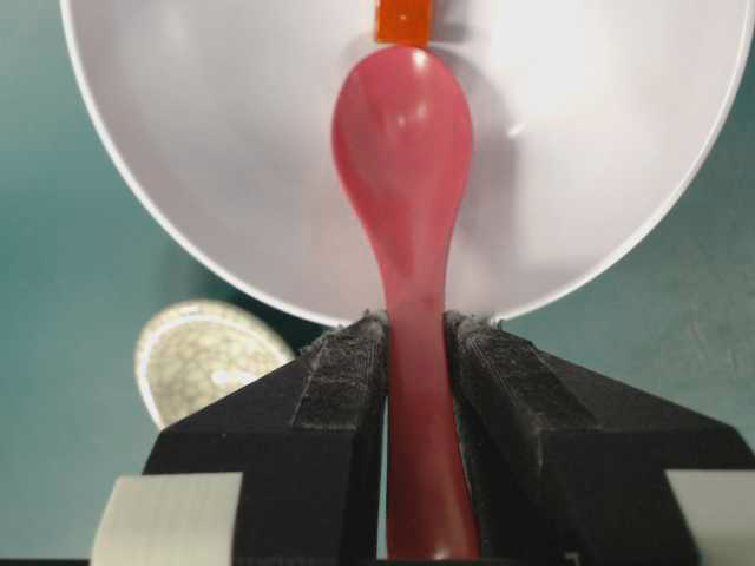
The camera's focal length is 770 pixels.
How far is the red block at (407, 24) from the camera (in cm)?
19.9
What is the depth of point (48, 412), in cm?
33.8
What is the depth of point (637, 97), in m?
0.182
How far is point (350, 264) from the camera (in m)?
0.209
